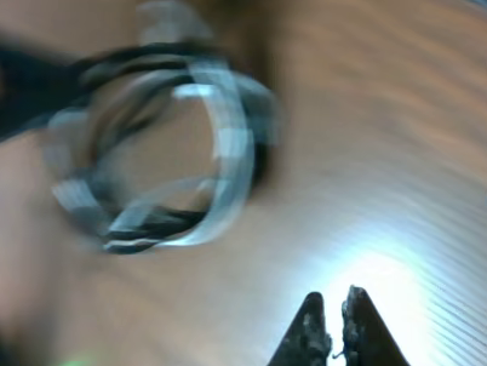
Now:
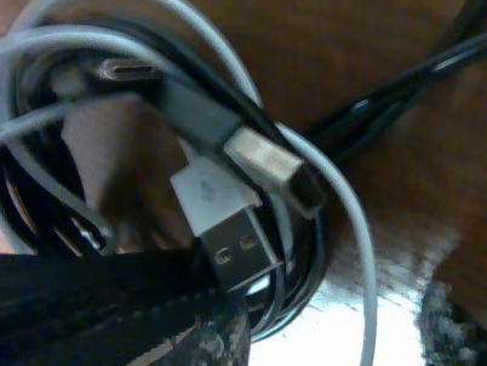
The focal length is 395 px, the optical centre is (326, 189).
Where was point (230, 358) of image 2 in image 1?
on the gripper
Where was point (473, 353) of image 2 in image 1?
on the gripper
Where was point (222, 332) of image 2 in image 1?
on the gripper
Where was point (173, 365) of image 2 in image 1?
on the gripper
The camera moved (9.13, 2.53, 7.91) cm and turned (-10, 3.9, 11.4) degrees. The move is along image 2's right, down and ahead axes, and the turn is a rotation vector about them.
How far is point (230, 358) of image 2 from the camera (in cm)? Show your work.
Match in image 1: it moves with the camera, so can't triangulate
Depth ≈ 7.5 cm
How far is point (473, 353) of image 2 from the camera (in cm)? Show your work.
Match in image 1: it moves with the camera, so can't triangulate
Depth ≈ 6.6 cm
